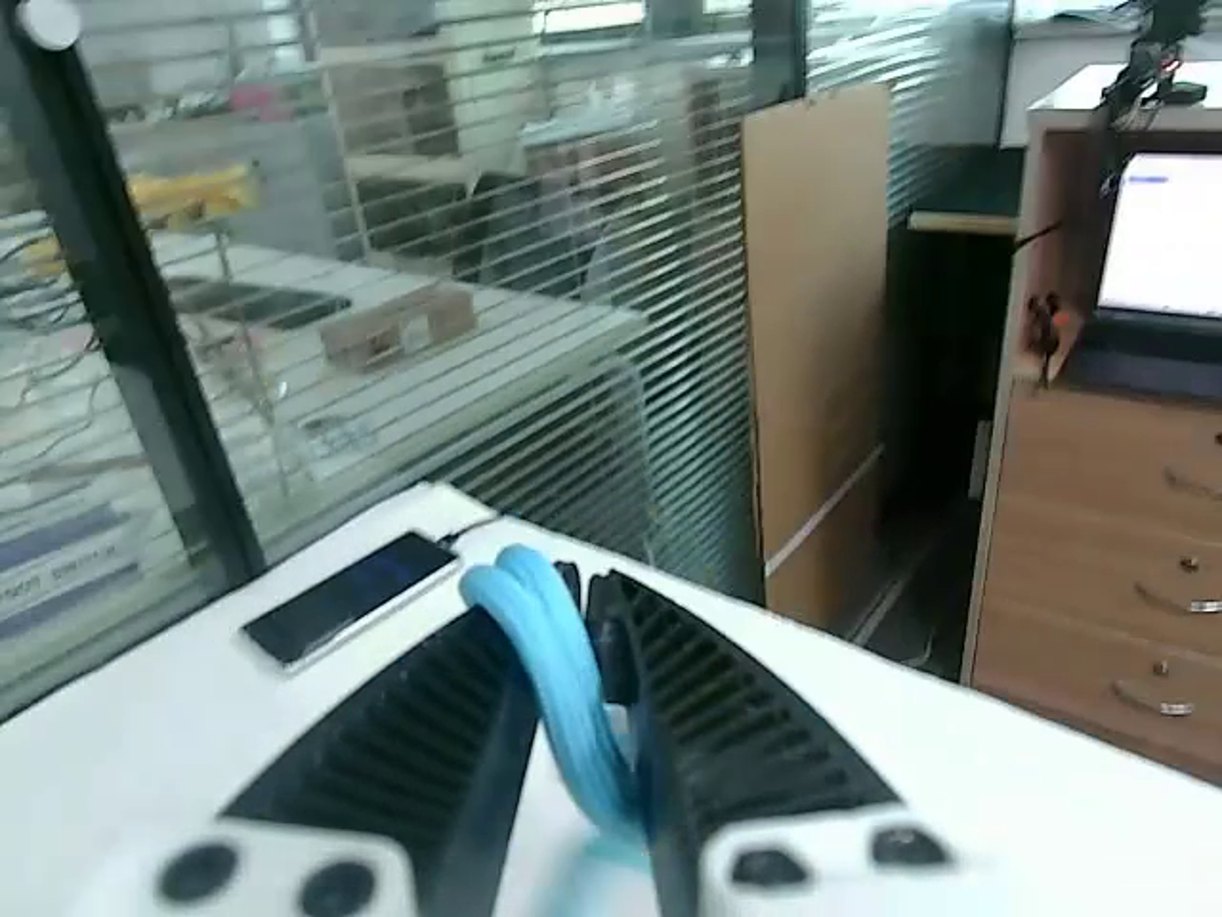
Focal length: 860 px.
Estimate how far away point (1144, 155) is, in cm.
107.2
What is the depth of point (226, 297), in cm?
68.5
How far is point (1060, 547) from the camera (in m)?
1.195
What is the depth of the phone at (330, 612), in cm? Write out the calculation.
Real span ≈ 14.9 cm
Opposite edges: (264, 651), (442, 548)
Span in pixels = √((442 - 264)² + (651 - 548)²) = 206 px
Distance from the camera = focal length × real span / span in pixels = 860 × 14.9 / 206 = 62.2 cm
